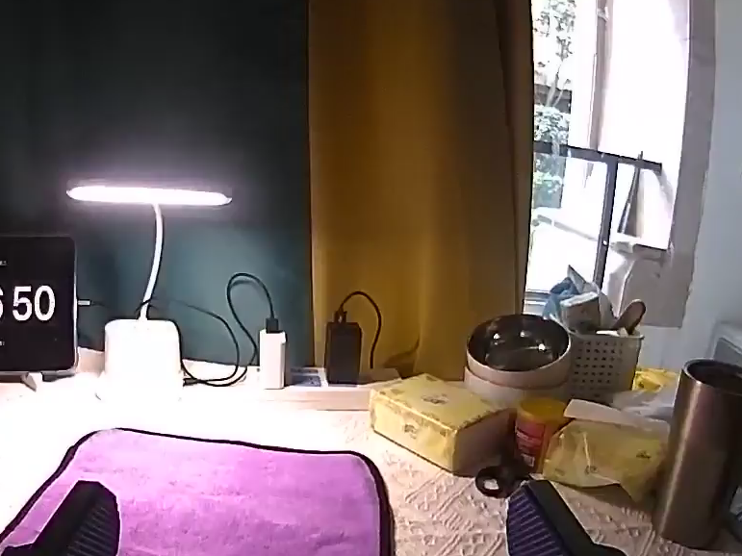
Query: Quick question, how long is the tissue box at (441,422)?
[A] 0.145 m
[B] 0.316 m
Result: A
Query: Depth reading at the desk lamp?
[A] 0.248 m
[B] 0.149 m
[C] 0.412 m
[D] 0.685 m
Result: D
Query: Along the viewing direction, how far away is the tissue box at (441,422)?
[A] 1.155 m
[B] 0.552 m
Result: B
